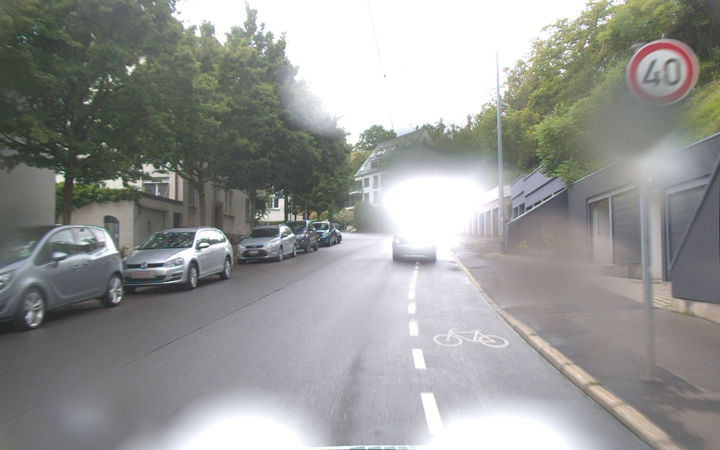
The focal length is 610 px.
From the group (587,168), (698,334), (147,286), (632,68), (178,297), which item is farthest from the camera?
(587,168)

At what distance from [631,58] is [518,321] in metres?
4.41

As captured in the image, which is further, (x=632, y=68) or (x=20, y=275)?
(x=20, y=275)

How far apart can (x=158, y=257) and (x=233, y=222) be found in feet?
82.5

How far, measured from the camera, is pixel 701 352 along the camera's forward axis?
663 cm

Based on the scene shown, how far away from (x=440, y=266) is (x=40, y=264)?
13875 millimetres

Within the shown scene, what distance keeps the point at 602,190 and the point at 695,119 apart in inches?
158

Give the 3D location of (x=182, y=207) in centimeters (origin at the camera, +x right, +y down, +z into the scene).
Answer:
(-939, -67, 3098)

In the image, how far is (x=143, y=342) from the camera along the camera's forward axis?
7.86 metres

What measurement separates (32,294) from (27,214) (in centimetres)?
1114

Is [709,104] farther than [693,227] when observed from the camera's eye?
Yes

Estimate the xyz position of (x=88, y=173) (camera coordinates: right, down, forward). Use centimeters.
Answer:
(-802, -133, 1749)

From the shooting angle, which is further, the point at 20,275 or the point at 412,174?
the point at 412,174

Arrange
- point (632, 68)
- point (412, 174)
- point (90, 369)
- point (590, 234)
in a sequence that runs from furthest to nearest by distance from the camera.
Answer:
1. point (412, 174)
2. point (590, 234)
3. point (90, 369)
4. point (632, 68)

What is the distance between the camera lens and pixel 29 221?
19.0 m

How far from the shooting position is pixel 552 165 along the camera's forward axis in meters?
27.7

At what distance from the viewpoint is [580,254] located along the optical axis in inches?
988

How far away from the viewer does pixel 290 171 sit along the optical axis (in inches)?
1361

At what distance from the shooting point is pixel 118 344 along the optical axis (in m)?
7.77

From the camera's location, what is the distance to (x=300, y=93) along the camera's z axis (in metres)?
30.4

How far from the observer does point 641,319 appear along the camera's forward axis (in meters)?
8.70

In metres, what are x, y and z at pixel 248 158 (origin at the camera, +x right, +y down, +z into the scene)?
(-5.67, -2.89, 29.25)

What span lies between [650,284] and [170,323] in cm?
1029
